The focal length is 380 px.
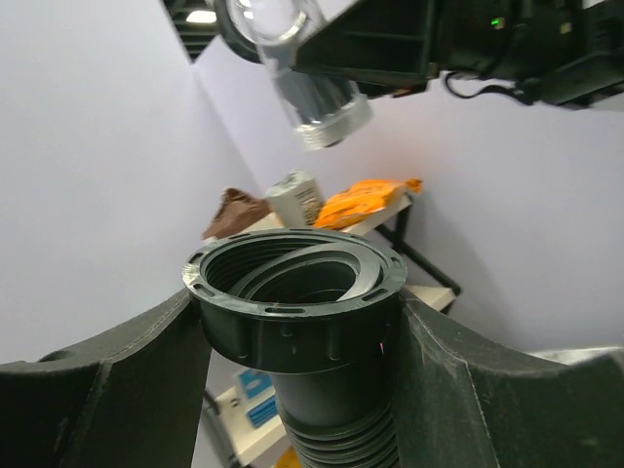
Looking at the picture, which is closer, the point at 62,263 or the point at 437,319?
the point at 437,319

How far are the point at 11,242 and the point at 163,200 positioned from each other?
0.942ft

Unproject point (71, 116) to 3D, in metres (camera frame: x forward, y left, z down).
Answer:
(0.745, 0.479, -0.241)

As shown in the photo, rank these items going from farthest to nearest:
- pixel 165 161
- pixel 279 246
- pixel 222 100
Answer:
pixel 222 100 > pixel 165 161 > pixel 279 246

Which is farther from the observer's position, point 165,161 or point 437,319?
point 165,161

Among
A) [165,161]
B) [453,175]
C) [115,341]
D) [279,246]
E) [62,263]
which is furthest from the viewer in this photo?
[165,161]

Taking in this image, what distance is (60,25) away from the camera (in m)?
0.77

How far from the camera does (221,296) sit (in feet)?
0.33

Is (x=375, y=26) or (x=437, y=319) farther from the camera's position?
(x=375, y=26)

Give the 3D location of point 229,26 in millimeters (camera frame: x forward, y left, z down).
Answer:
(252, 57, -141)

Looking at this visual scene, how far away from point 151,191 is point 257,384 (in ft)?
1.52

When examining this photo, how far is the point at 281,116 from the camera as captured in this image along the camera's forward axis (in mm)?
914

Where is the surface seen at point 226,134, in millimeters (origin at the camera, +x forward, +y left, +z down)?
(1019, 235, -280)

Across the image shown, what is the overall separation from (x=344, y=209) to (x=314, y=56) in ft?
1.50

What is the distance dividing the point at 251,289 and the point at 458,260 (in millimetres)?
800

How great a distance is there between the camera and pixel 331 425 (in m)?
0.12

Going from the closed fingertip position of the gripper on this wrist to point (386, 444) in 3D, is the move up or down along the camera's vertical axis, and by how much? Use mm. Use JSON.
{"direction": "down", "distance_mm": 50}

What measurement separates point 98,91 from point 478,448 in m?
0.94

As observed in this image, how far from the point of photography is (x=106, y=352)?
0.255ft

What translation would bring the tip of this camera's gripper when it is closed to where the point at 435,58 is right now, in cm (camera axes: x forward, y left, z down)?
(9.2, -8.3, -13.4)

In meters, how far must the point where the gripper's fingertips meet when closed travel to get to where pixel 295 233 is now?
0.02

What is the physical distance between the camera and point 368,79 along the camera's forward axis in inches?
9.24

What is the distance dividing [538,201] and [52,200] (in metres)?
0.90

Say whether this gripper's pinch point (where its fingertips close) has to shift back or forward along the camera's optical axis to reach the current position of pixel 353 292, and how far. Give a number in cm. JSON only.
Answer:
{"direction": "back", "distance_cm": 3.8}

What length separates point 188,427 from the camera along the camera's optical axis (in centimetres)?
11.3

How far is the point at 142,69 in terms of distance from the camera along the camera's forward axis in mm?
885

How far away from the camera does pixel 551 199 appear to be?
0.70 m
